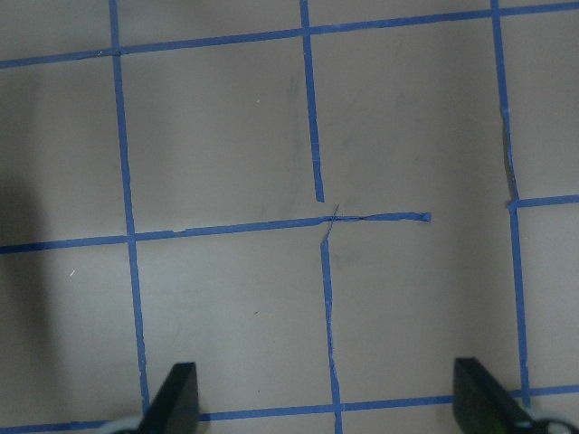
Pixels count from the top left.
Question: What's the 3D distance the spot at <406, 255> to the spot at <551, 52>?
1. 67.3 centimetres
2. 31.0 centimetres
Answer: 2

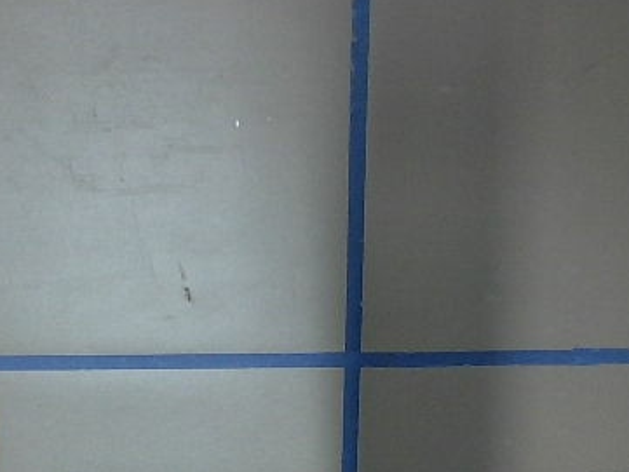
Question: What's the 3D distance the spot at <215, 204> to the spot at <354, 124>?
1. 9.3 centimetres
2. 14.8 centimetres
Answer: 1

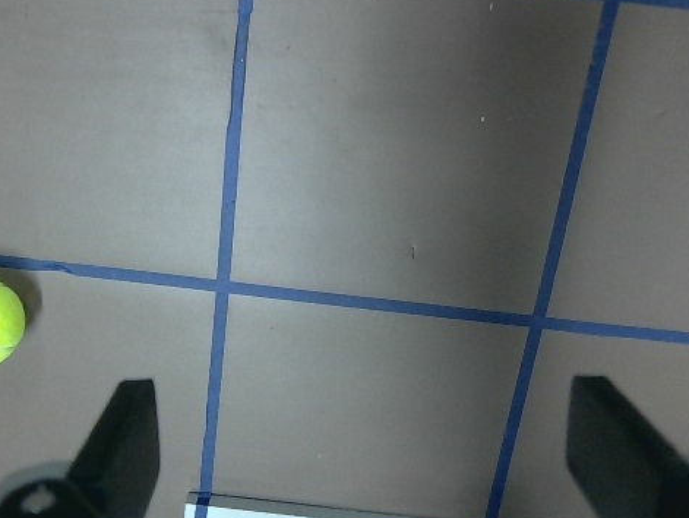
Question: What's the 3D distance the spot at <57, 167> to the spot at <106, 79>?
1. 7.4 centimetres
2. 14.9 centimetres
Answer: 1

